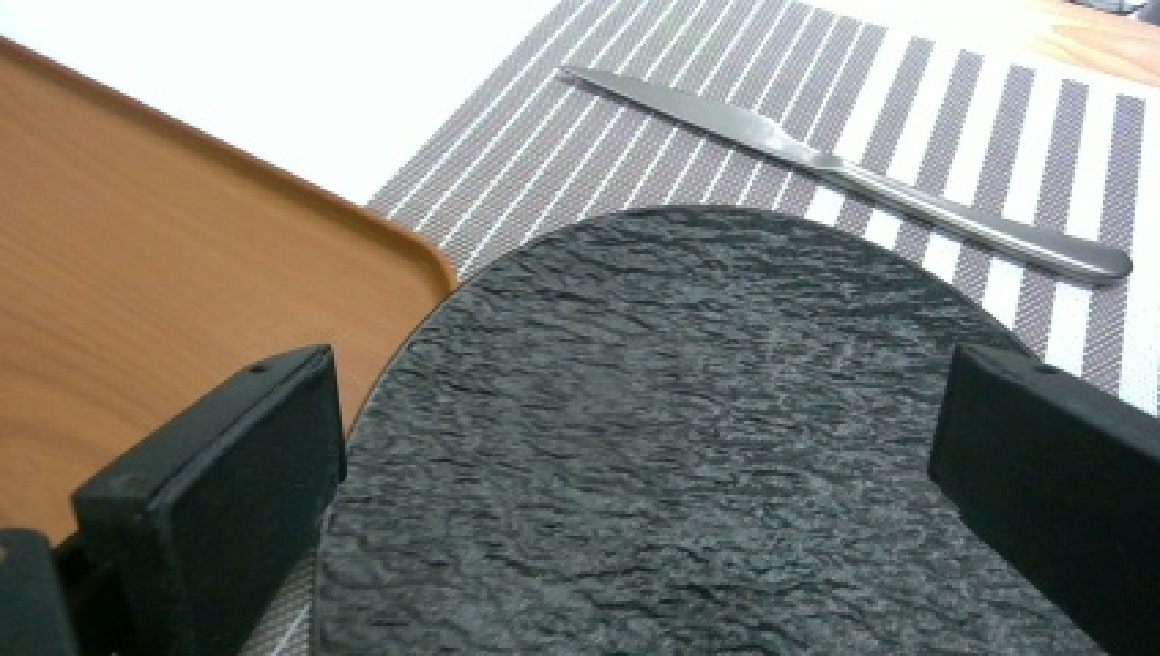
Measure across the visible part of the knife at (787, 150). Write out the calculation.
Physical span ≈ 23.1 cm
Endpoints: (561, 65), (1125, 277)
Span in the image = √((1125 - 561)² + (277 - 65)²) = 603 px
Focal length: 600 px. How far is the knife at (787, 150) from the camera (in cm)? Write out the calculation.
Depth = focal length × physical span / span in the image = 600 × 23.1 / 603 = 23.0 cm
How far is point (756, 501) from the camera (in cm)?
16.2
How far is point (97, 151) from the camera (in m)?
0.239
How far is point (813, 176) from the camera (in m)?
0.239
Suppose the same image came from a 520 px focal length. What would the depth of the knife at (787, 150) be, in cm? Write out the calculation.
Depth = focal length × physical span / span in the image = 520 × 23.1 / 603 = 19.9 cm
